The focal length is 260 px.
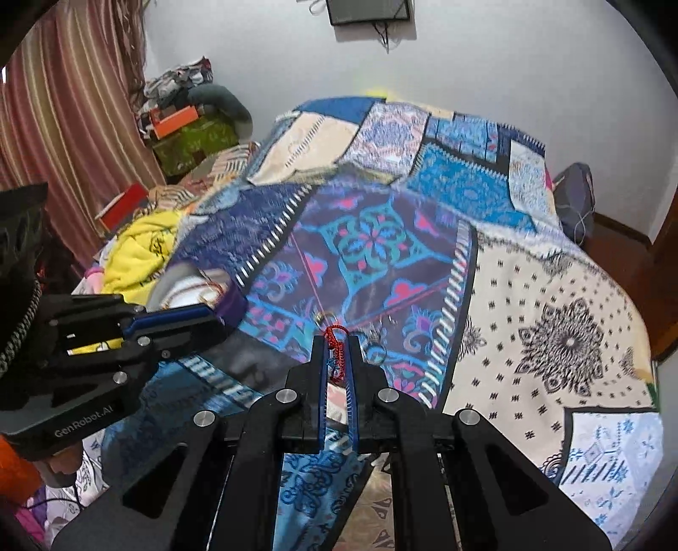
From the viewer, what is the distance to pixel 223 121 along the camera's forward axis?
1.400 meters

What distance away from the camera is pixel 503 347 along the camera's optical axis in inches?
7.13

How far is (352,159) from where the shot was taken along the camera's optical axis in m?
0.540

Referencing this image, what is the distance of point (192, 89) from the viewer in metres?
1.104

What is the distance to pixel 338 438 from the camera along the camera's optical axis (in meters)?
0.154

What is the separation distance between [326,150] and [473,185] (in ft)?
1.134

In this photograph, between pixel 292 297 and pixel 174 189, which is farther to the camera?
pixel 174 189

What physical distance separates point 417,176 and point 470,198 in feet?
0.381

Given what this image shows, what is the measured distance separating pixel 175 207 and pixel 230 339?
0.771 metres

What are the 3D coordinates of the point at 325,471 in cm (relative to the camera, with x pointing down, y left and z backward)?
(12.5, 0.3, -13.8)

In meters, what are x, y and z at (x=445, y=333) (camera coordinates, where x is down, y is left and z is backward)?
(0.045, -0.097, -0.202)

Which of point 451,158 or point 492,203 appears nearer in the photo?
point 492,203

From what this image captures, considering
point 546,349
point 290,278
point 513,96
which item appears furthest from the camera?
point 513,96

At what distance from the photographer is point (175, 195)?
81.8cm

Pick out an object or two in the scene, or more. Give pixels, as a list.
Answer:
- red cord bracelet (335,341)
- curtain (64,127)

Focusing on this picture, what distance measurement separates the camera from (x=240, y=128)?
5.085ft

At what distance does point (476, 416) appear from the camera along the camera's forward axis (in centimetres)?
6.3

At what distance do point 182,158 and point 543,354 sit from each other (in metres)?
1.809
